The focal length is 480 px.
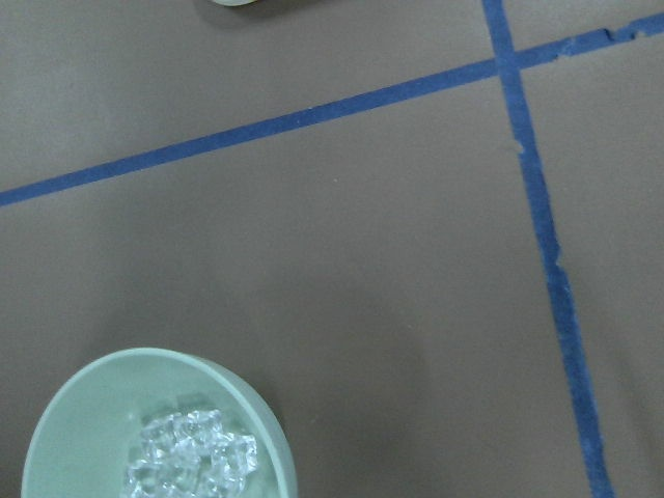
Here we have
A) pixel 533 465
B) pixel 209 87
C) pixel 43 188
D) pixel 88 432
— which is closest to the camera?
pixel 533 465

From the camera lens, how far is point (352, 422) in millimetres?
245

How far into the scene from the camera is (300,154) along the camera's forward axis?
0.269 metres

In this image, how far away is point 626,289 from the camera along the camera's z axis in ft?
0.720

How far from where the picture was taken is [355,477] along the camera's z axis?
0.792ft

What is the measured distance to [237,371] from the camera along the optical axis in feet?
0.868

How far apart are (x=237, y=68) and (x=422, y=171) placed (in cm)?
12.9

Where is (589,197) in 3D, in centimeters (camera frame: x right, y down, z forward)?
(12.2, -2.4, 22.7)

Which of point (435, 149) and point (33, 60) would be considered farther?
point (33, 60)

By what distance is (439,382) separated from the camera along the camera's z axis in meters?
0.236

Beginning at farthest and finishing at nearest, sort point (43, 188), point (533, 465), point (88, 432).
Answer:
point (43, 188) → point (88, 432) → point (533, 465)

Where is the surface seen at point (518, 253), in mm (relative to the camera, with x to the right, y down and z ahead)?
(90, 3, 233)

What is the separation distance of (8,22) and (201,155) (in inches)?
7.70

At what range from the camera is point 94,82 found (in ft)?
1.030

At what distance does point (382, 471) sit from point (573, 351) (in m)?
0.109

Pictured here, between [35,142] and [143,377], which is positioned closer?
[143,377]

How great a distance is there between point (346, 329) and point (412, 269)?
4.7 cm

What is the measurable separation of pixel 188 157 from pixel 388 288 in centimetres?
14.4

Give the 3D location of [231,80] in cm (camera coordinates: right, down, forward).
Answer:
(-6.1, -10.0, 28.7)

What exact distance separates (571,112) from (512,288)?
91mm

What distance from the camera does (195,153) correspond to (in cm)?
28.8

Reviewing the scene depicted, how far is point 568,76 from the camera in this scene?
0.236 metres

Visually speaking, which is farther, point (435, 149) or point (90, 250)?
point (90, 250)
